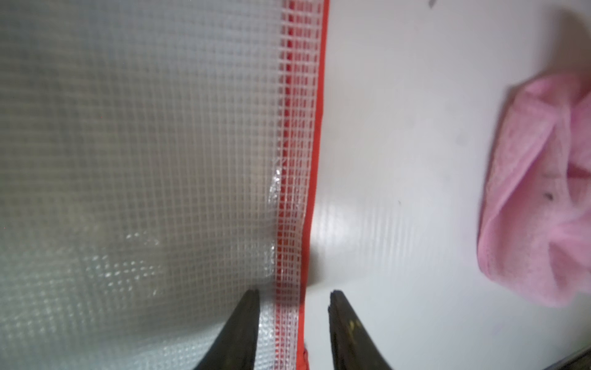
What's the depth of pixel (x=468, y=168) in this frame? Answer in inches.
Around 4.3 inches.
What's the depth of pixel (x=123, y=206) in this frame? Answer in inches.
Around 2.7 inches.
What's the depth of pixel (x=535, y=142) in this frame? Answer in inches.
Around 4.0 inches.
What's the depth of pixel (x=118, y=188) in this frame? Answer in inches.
Around 2.6 inches.
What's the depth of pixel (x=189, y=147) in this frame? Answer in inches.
Around 2.7 inches.
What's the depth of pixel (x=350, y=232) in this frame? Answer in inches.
Around 3.9 inches.
